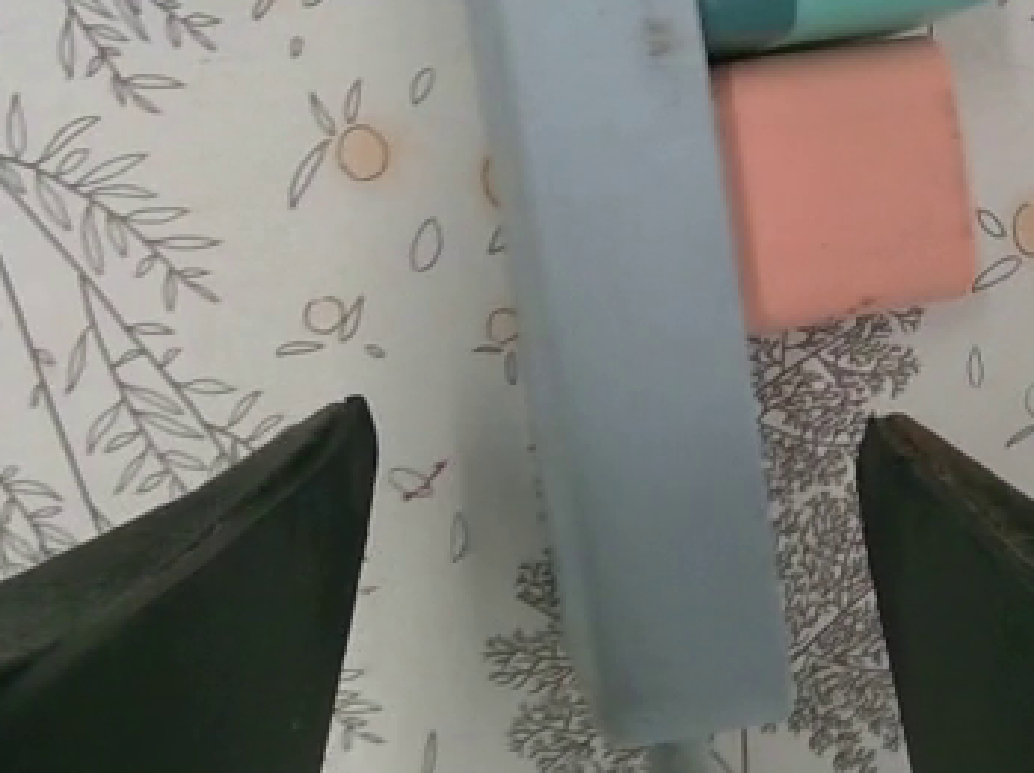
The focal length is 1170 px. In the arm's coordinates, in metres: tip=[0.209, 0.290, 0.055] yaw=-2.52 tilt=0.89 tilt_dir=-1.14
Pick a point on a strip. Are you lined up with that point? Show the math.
Strip: pixel (576, 114)
Spot straight below the gripper: (600, 428)
Gap right in the picture: about -0.003 m
Gap up in the picture: about 0.042 m
Picture right, in the arm's axes = (cos(yaw), sin(yaw)) = (cos(-2.52), sin(-2.52)) = (-0.813, -0.582)
Picture up, in the arm's axes = (-sin(yaw), cos(yaw)) = (0.582, -0.813)
Move = gap right * picture right + gap up * picture up = -0.003 * (-0.813, -0.582) + 0.042 * (0.582, -0.813) = (0.027, -0.032) m
New position = tip + move = (0.209, 0.290) + (0.027, -0.032) = (0.236, 0.258) m
Distance to move = sqrt(0.027^2 + (-0.032)^2) = 0.042 m
Lined up (within 0.02 m)? 0.042 >= 0.02, so no
